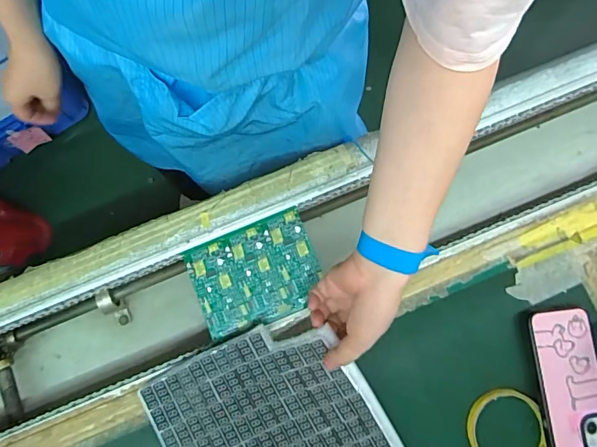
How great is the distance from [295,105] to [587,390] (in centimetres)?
44.2

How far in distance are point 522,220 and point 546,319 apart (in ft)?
0.368

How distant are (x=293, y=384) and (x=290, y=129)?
31.8cm

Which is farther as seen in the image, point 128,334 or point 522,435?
point 128,334

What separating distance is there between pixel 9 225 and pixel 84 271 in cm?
76.0

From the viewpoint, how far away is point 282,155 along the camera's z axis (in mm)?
694

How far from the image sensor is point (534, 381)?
518 mm

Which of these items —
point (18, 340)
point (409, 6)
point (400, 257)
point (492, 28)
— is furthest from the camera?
point (18, 340)

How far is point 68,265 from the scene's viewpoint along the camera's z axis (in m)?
0.516

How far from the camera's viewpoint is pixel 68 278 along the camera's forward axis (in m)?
0.514

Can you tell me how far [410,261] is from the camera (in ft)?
1.271

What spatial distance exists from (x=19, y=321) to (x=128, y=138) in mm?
356

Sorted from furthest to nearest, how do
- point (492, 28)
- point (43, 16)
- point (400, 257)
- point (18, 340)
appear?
point (18, 340) → point (43, 16) → point (400, 257) → point (492, 28)

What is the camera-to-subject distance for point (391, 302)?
39.2 cm

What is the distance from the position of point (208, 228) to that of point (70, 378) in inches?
11.77

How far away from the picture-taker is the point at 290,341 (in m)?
0.465

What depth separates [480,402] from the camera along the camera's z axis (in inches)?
20.57

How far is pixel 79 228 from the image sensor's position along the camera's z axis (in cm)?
122.2

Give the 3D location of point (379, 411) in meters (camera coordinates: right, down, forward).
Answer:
(0.080, 0.189, 0.481)

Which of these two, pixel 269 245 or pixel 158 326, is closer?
pixel 269 245

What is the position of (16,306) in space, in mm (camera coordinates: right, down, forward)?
(-331, 96, 506)

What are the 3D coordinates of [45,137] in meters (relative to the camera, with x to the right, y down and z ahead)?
(-0.706, -0.240, 1.163)

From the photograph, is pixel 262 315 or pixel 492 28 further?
pixel 262 315
